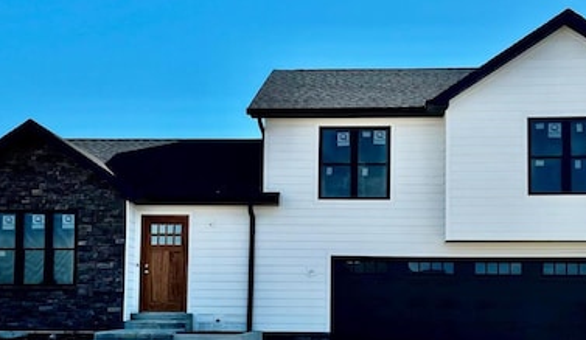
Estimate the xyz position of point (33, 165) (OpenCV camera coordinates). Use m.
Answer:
(-4.94, -0.09, 16.34)

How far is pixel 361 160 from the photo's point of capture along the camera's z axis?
16.7m

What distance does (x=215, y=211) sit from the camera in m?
16.9

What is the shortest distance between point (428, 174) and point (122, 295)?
20.5 feet

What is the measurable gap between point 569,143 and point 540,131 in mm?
588

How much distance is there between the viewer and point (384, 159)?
1668 cm

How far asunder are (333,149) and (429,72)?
11.0ft

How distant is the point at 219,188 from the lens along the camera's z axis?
55.9ft

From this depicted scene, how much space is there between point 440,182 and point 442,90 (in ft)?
6.72

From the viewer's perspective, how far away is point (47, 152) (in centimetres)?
1633

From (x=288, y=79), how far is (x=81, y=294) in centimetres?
631

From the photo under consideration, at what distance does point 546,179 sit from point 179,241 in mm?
7168

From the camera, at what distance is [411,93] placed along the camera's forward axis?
17128 millimetres

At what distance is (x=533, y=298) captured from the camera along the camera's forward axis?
16.3 metres

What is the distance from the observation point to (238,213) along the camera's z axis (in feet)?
55.2

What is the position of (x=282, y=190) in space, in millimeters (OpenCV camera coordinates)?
(-212, 396, 16778)

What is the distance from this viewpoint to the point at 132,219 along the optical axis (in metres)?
16.6

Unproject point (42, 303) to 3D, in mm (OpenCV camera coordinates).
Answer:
(-4691, 2506, 16118)
